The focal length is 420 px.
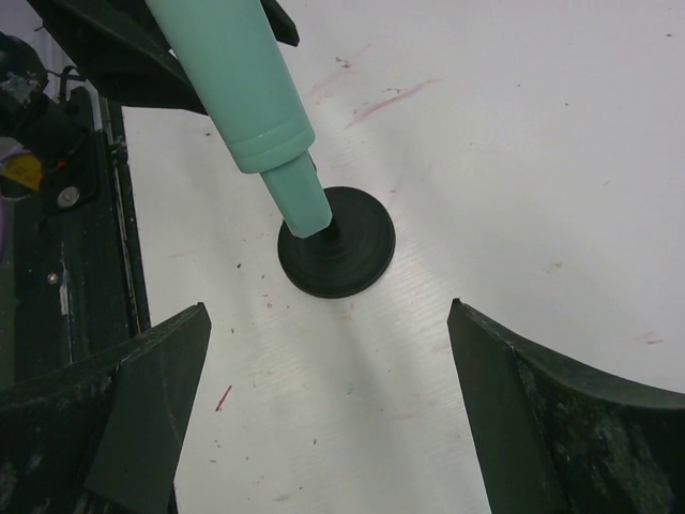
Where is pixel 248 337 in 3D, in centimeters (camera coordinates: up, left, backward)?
(-7.0, 8.6, -37.5)

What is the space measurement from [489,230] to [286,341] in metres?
0.202

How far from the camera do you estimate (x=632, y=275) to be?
32.8 centimetres

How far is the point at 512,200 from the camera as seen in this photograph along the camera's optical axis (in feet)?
1.232

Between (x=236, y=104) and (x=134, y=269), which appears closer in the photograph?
(x=236, y=104)

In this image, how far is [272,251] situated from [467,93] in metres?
0.258

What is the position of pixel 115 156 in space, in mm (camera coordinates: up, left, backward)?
(126, 283, -512)

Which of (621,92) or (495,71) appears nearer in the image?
(621,92)

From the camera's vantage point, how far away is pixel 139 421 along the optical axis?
9.9 cm

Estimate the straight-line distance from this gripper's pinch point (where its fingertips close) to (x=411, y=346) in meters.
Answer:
0.209

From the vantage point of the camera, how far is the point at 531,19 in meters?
0.457

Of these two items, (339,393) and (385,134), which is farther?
(385,134)

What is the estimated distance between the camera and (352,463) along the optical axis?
1.036ft

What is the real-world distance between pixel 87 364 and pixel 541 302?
0.323 metres

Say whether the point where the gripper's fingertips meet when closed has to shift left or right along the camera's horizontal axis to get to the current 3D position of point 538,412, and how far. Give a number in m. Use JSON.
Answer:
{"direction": "right", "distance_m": 0.044}

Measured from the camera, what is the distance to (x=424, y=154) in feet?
1.360

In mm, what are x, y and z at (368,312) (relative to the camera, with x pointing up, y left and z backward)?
(-45, -20, -361)

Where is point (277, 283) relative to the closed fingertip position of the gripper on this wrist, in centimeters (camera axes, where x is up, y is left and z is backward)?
(-0.3, 5.7, -24.2)

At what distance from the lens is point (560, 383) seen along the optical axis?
77 millimetres

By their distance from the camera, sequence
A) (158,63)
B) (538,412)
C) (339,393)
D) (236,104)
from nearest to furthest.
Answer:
(538,412) → (236,104) → (158,63) → (339,393)

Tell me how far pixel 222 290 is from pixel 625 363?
340 millimetres

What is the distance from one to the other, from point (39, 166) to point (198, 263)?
28.4 cm

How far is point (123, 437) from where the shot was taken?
0.302 feet

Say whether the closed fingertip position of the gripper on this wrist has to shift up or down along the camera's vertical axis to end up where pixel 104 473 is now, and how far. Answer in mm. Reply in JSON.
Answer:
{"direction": "down", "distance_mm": 24}

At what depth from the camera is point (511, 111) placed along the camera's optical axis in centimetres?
41.4

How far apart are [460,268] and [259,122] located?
0.260 metres

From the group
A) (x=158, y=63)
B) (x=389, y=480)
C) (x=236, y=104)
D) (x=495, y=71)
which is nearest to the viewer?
(x=236, y=104)
